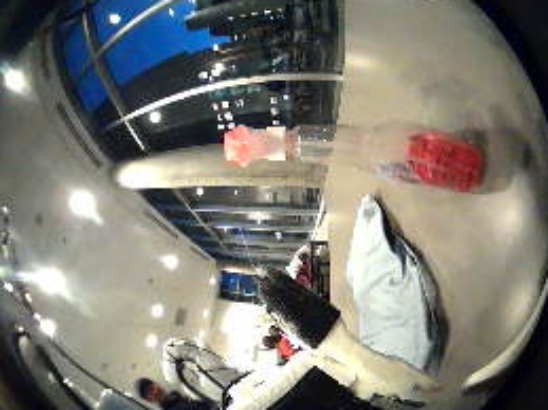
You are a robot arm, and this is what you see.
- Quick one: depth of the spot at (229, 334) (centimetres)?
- 521.6cm
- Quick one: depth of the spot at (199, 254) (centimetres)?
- 558.4cm
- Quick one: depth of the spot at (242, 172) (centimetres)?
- 185.0cm
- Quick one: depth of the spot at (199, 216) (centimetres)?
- 415.5cm
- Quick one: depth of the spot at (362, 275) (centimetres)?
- 31.4cm
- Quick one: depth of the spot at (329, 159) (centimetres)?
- 13.5cm
